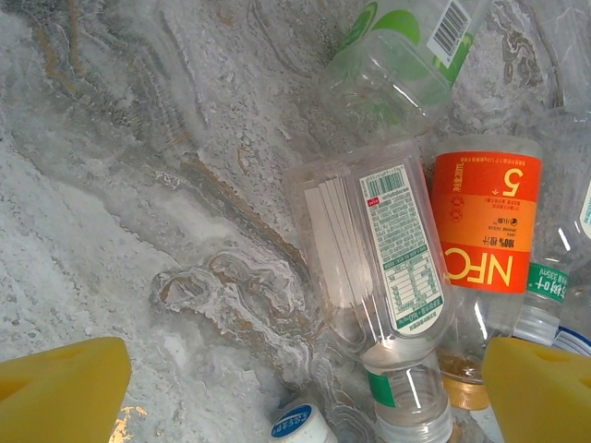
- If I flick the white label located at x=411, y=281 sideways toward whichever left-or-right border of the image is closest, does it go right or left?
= right
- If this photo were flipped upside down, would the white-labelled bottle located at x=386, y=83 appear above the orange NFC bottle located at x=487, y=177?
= no
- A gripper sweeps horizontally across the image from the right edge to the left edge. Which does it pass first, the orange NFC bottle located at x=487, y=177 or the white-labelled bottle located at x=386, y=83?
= the orange NFC bottle
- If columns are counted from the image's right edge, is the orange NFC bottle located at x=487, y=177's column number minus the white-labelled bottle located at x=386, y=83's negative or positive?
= negative
